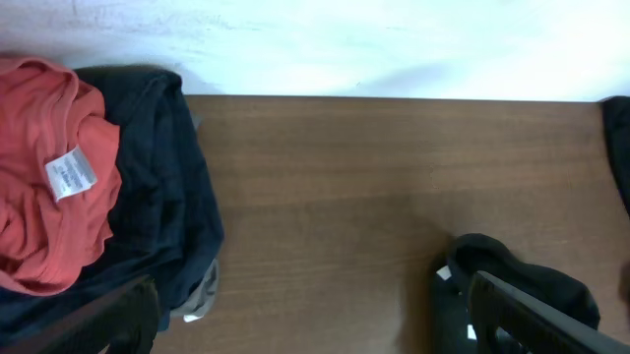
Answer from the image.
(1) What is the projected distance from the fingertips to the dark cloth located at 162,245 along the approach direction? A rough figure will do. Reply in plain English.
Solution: The approach-axis offset between the TCP and the dark cloth located at 162,245 is 17 cm.
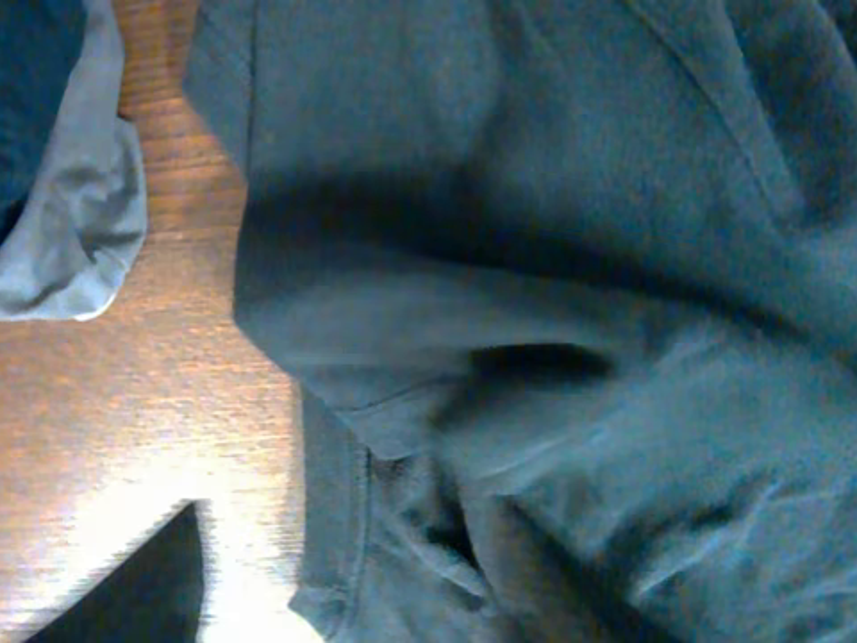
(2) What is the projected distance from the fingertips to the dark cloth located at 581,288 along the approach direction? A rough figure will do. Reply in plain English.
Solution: The approach-axis offset between the TCP and the dark cloth located at 581,288 is 9 cm.
